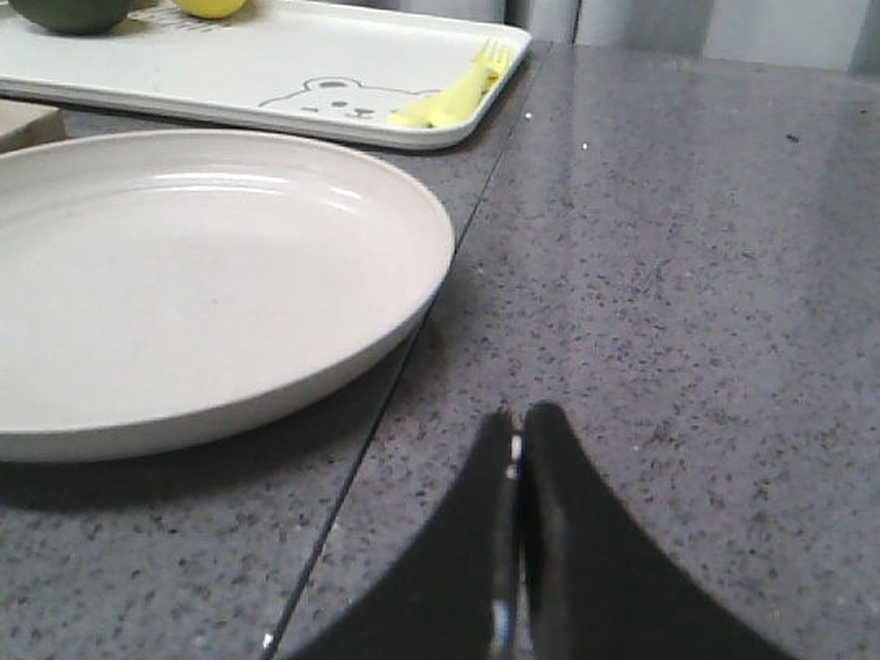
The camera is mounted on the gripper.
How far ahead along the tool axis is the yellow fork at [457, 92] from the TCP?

14.9 in.

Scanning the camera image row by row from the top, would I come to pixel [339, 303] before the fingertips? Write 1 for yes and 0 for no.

1.

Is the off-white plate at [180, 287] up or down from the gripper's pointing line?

Down.

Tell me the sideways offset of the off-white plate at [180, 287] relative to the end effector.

Left: 4.8 in.

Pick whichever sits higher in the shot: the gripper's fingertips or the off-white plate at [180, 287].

The off-white plate at [180, 287].

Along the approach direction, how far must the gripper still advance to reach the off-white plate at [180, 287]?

6.4 in.

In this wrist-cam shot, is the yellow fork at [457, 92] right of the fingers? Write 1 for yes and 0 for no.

0

